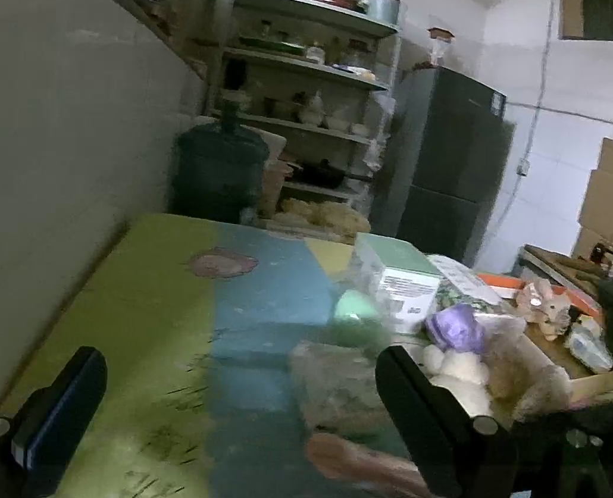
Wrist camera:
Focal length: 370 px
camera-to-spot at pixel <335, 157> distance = 7.5 feet
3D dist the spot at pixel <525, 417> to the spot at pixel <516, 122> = 8.1 feet
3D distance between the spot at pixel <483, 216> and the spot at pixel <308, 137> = 4.2 feet
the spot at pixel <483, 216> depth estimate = 7.5 feet
